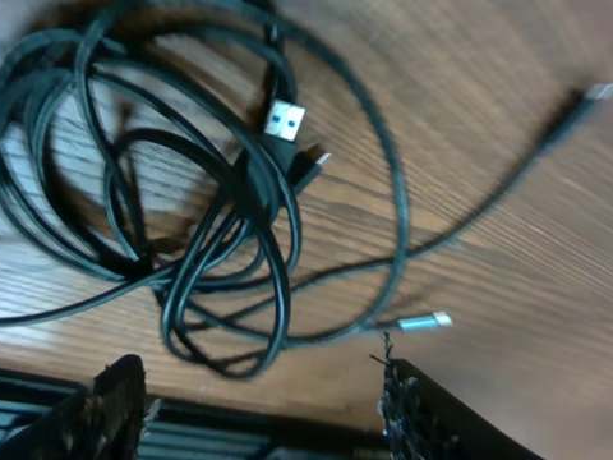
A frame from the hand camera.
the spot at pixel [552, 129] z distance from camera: 20 cm.
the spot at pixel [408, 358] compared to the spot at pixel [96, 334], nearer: The spot at pixel [96, 334].
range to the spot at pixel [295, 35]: 15 cm.
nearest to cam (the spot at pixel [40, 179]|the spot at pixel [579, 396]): The spot at pixel [40, 179].
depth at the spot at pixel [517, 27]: 17 cm.
